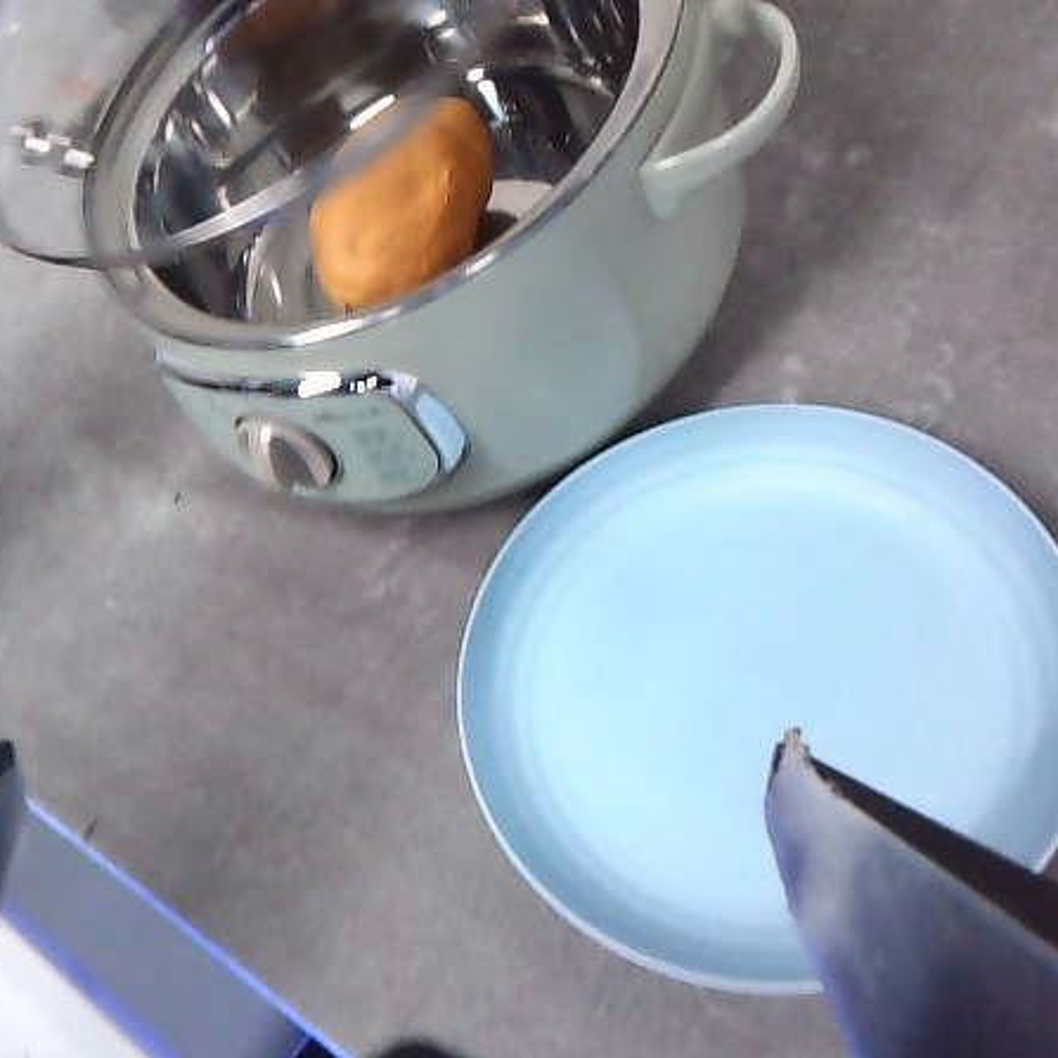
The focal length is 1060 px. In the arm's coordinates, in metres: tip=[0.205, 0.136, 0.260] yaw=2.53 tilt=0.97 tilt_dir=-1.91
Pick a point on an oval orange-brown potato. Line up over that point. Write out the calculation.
Oval orange-brown potato: pixel (401, 200)
Spot straight below the gripper: (674, 1044)
Offset right in the image ≈ -0.053 m
Offset up in the image ≈ 0.279 m
Image right, in the arm's axes = (cos(yaw), sin(yaw)) = (cos(2.53), sin(2.53)) = (-0.819, 0.574)
Image up, in the arm's axes = (-sin(yaw), cos(yaw)) = (-0.574, -0.819)
Move = offset right · image right + offset up · image up = -0.053 · (-0.819, 0.574) + 0.279 · (-0.574, -0.819) = (-0.117, -0.259) m
Target = tip + move = (0.205, 0.136) + (-0.117, -0.259) = (0.088, -0.123) m
Distance to move = √((-0.117)² + (-0.259)²) = 0.284 m
Lined up before moving (within 0.02 m)? 0.284 ≥ 0.02, so no
